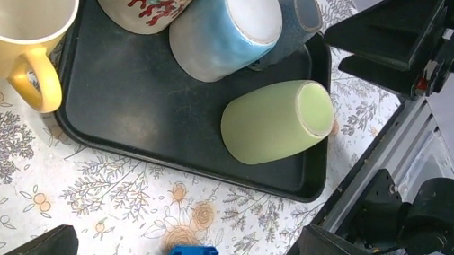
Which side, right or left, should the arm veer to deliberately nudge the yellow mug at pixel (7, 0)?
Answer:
Left
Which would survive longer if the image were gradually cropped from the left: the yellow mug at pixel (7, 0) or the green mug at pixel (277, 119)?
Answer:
The green mug
